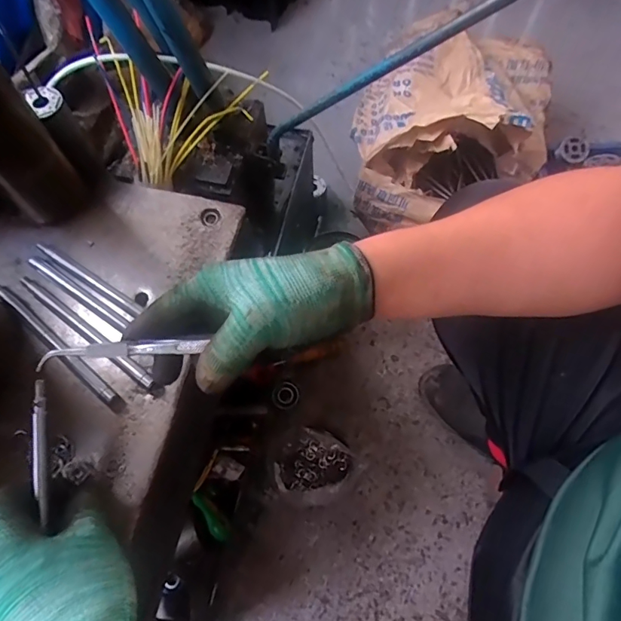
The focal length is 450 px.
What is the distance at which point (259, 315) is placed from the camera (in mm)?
277

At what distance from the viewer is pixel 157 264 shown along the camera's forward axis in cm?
42.4

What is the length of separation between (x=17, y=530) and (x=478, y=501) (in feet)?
2.227

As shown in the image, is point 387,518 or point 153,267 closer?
point 153,267

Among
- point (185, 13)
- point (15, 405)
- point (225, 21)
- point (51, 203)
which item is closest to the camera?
point (15, 405)

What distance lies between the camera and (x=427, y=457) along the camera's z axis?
779mm

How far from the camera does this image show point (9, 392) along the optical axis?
37.2 cm

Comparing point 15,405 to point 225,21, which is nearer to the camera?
point 15,405

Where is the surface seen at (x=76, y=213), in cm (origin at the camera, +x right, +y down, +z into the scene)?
(-22.7, -9.4, 44.1)

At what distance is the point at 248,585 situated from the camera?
701 millimetres

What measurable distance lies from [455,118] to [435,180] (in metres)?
0.197

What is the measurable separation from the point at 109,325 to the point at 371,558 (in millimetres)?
565

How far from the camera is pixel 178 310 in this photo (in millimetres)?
312

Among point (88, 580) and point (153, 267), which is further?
point (153, 267)

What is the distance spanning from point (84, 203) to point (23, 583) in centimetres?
32.9

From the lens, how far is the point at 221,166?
576 mm

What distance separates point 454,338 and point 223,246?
0.259 meters

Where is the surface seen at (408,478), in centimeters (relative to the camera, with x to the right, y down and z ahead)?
(16.6, 28.2, 76.6)

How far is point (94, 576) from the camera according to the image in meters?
0.262

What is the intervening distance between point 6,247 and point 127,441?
23.1cm

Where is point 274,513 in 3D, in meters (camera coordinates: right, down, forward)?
(-0.058, 0.330, 0.740)

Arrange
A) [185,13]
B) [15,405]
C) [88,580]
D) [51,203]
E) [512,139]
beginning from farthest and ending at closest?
[185,13] → [512,139] → [51,203] → [15,405] → [88,580]

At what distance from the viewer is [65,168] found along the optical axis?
424 millimetres
